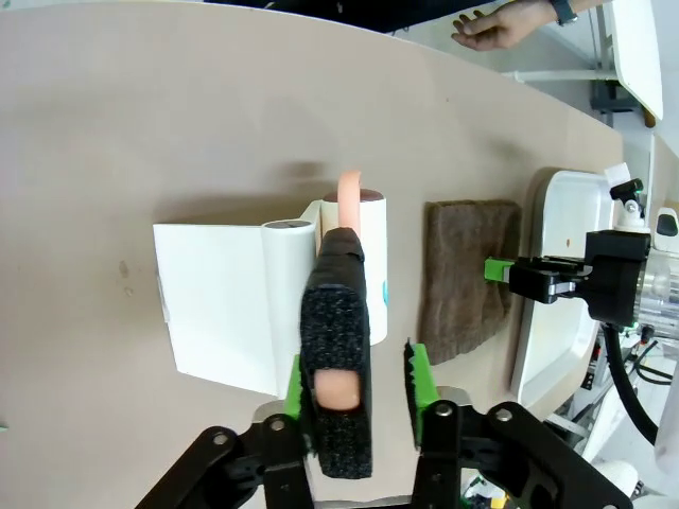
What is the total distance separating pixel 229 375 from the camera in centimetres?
22.7

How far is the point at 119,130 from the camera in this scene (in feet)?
0.620

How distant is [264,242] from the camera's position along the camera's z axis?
6.90 inches

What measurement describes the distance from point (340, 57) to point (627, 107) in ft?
12.029

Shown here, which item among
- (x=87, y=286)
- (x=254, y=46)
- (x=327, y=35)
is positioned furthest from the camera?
(x=327, y=35)

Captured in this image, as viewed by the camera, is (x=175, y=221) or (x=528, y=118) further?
(x=528, y=118)

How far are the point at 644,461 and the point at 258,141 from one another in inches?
154.23

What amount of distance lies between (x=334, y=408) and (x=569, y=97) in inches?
118.44

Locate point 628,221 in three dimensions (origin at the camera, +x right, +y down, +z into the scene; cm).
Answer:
(24.7, -4.7, 27.1)

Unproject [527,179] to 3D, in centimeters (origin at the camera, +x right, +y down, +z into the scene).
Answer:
(22.8, -12.0, 43.8)

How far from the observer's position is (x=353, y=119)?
0.279 m

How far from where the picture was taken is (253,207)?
0.252 m

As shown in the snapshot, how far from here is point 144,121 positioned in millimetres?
197

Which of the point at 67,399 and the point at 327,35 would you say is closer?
the point at 67,399

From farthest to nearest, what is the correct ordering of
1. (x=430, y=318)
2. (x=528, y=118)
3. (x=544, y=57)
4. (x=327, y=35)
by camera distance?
(x=544, y=57) → (x=528, y=118) → (x=430, y=318) → (x=327, y=35)

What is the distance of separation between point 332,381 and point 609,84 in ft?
12.876

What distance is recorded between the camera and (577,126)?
504 mm

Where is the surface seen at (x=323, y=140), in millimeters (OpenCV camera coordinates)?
(-18, -98, 269)

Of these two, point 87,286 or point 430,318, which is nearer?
point 87,286

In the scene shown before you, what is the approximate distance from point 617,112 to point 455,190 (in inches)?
148.36

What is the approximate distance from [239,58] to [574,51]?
119.39 inches

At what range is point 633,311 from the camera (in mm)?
254

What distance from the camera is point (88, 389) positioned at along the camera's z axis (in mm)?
210
